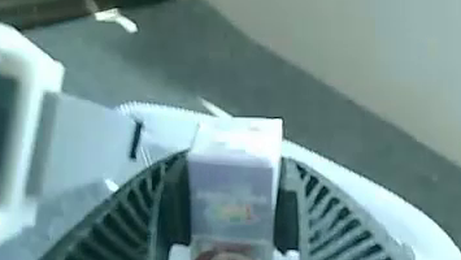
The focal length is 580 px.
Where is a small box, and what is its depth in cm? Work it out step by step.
Location: (234, 152)
Opposite edges: (191, 244), (273, 244)
Span in pixels = 273 - 191 = 82 px
Physical span ≈ 1.7 cm
Depth = focal length × physical span / span in pixels = 580 × 1.7 / 82 = 12.0 cm
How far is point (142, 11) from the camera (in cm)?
75.2
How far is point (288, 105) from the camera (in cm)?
59.8
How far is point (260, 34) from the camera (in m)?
0.699
